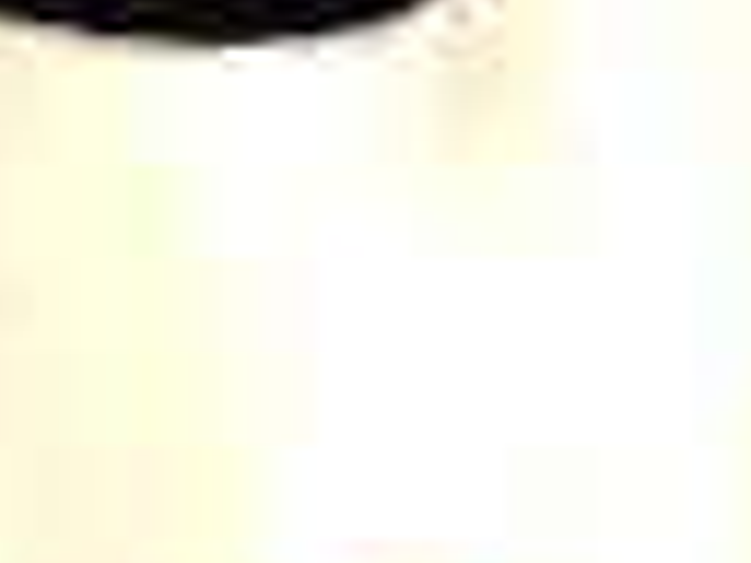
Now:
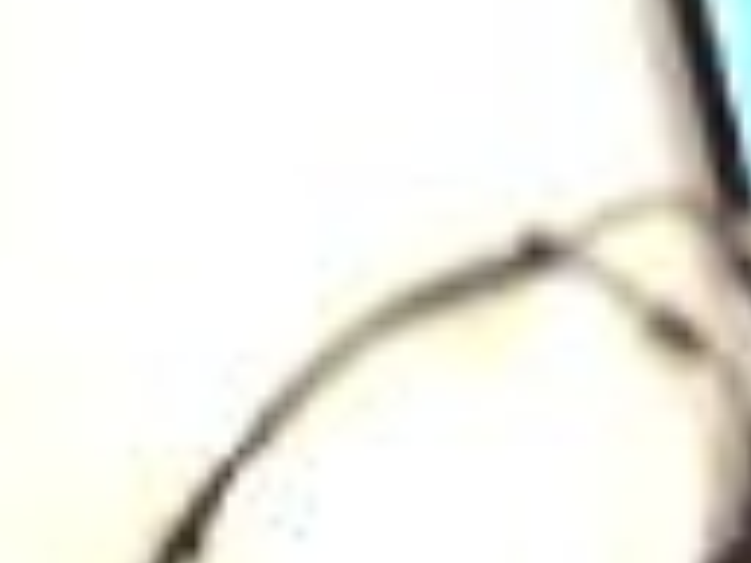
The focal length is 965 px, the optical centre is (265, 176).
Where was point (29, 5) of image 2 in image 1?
out of view
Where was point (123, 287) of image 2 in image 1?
out of view
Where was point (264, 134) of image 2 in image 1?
out of view
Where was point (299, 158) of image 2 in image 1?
out of view
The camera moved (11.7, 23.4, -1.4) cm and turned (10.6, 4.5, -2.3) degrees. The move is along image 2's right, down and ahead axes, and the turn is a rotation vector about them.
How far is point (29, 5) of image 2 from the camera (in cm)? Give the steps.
Same point in image 1: out of view, so can't triangulate
Estimated depth ≈ 26.1 cm
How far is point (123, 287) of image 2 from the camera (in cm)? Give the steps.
Same point in image 1: out of view, so can't triangulate
Estimated depth ≈ 26.8 cm
